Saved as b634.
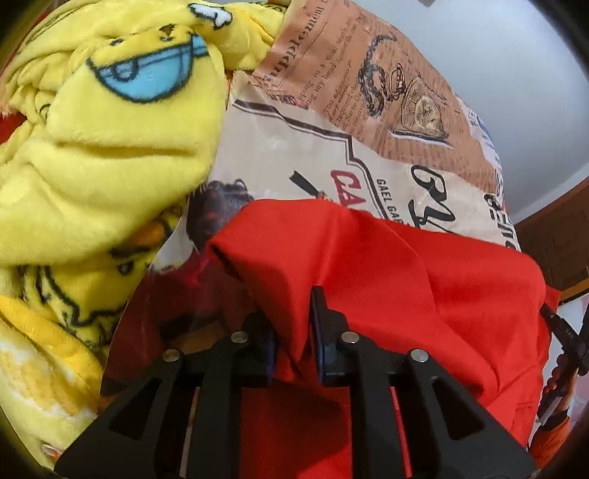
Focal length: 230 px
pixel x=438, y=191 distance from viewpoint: 9.7 inches
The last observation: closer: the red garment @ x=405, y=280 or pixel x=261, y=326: Pixel x=261, y=326
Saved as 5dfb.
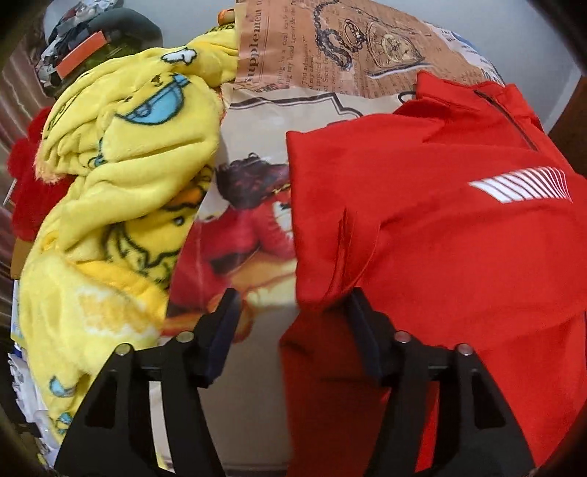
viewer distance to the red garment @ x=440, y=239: 5.0 inches
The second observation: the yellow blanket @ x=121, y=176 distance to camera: 4.5 inches
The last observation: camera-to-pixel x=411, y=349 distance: 2.6 inches
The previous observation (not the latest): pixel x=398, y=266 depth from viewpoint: 4.8 inches
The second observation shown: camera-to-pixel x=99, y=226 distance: 4.1 inches
